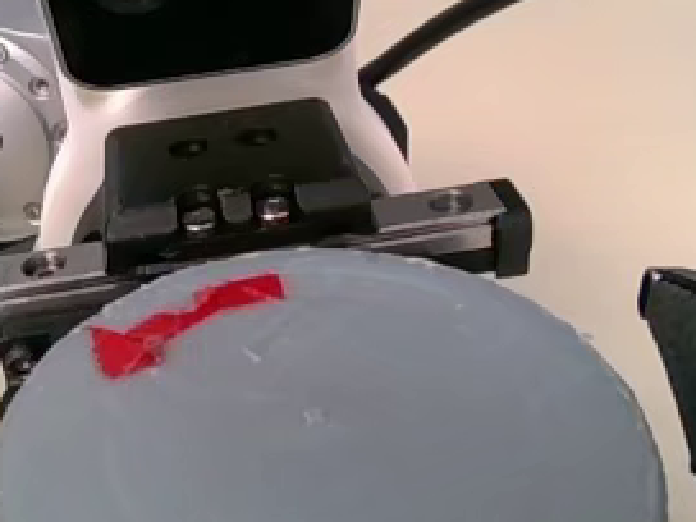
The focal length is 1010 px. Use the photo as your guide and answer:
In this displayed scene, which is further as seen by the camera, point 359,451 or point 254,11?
point 254,11

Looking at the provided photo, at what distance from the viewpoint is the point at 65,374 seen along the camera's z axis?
0.260 feet

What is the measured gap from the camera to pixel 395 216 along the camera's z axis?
14.4 cm

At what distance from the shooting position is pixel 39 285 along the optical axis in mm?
139

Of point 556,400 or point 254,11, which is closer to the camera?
point 556,400

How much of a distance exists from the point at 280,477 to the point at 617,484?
0.023 m

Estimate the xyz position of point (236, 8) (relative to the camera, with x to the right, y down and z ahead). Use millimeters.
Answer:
(-15, -34, 136)

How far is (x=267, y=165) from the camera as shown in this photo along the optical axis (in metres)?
0.146

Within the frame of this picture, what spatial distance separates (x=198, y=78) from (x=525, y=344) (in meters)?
0.083

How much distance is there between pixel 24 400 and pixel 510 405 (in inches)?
1.47

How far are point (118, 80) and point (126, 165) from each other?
1.2 centimetres

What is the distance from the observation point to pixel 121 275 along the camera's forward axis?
13.9 centimetres

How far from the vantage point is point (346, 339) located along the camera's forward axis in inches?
3.22

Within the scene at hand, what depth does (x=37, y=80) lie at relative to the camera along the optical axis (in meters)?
0.221

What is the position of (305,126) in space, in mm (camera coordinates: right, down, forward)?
(-6, -20, 152)

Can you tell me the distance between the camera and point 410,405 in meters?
0.077

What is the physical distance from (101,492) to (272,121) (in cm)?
9.3

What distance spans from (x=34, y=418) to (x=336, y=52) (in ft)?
0.289

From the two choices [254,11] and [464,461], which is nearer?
[464,461]

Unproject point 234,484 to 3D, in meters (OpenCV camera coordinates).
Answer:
(-0.008, 0.015, 0.070)

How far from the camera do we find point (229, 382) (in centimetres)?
7.7
